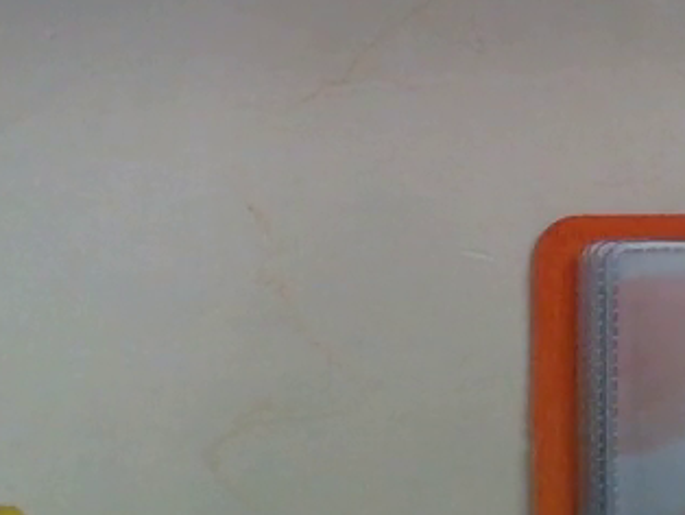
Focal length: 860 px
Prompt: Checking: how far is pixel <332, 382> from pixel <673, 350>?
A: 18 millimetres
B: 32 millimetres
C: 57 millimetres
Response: C

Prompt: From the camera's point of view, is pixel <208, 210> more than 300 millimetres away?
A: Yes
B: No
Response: B

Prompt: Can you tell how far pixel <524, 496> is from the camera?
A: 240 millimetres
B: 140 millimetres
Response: B

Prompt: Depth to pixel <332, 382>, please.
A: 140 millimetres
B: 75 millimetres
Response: A

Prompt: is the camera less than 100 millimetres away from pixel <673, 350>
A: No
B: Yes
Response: A

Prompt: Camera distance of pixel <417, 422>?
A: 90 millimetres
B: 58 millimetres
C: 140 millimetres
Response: C

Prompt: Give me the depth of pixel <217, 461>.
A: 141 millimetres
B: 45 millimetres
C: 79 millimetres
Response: A

